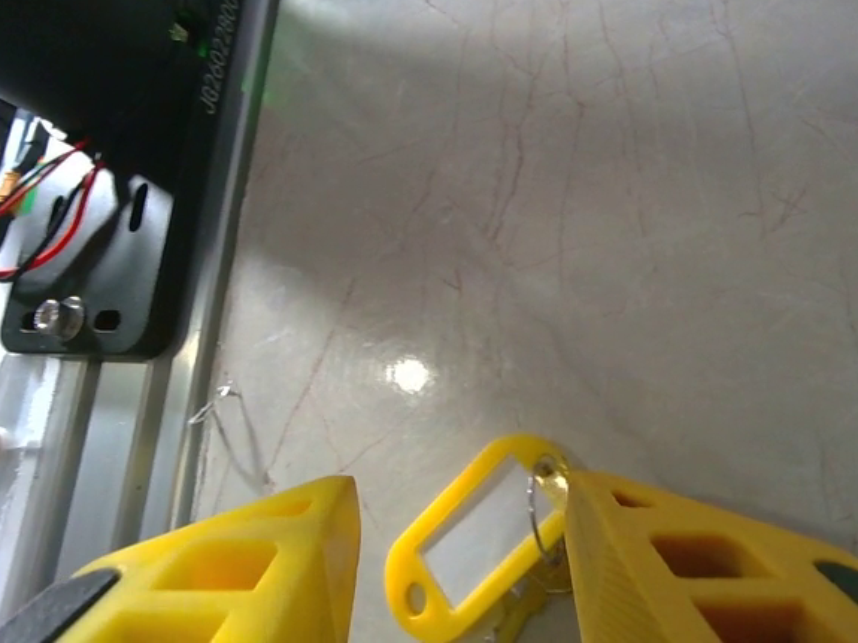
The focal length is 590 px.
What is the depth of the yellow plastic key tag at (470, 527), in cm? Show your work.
Physical size ≈ 2.2 cm
Endpoints: (439, 497), (522, 577)
Size in pixels = sqrt((522 - 439)^2 + (577 - 497)^2) = 115 px
Depth = focal length * physical size / size in pixels = 590 * 2.2 / 115 = 11.3 cm
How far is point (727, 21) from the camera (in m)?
0.125
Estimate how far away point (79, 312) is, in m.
0.173
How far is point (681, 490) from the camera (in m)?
0.106
